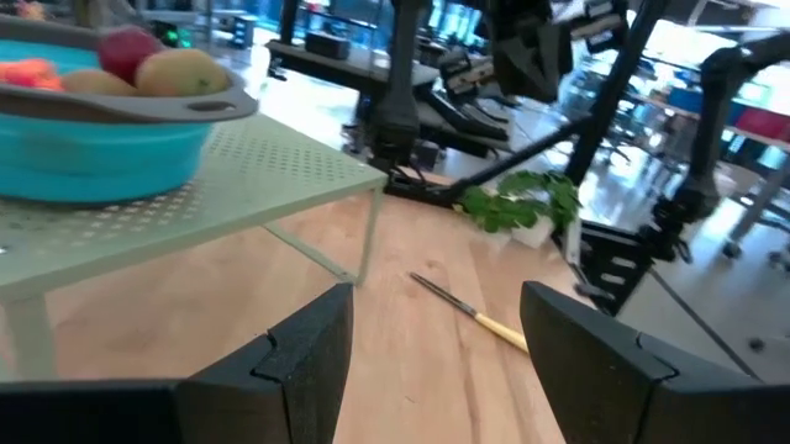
Is the fruit at x=146, y=68 to the gripper's left or to its right?
(a) left
(b) right
=> a
Measured only along the gripper's pointing direction, how far away from the fingertips is the fruit at x=146, y=68?
(a) 20.2 cm
(b) 39.7 cm
=> a
What's the image-vertical offset of the fruit at x=146, y=68 from the gripper's line in the wrist camera?
(a) up 6.5 cm
(b) down 6.5 cm
=> a
